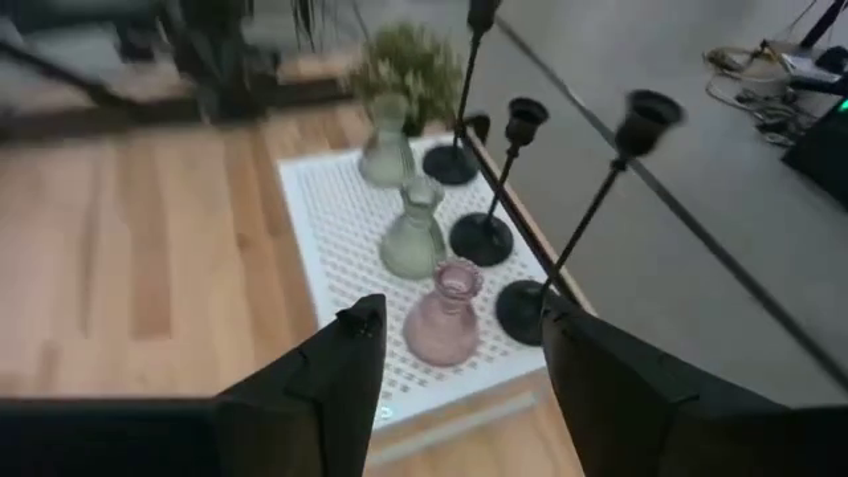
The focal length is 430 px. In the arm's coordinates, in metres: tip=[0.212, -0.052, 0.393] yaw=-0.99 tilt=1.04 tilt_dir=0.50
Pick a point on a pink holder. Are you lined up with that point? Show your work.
Pink holder: at (447, 318)
Spot straight below the gripper: below the picture
Gap right in the picture ≈ 0.038 m
Gap up in the picture ≈ 0.121 m
Picture right, in the arm's axes = (cos(yaw), sin(yaw)) = (cos(-0.99), sin(-0.99)) = (0.549, -0.836)
Picture up, in the arm's axes = (-sin(yaw), cos(yaw)) = (0.836, 0.549)
Move = gap right × picture right + gap up × picture up = 0.038 × (0.549, -0.836) + 0.121 × (0.836, 0.549) = (0.122, 0.035) m
Target = tip + move = (0.212, -0.052) + (0.122, 0.035) = (0.334, -0.017) m
Distance to move = √(0.122² + 0.035²) = 0.127 m
Lined up (within 0.02 m)? 0.127 ≥ 0.02, so no
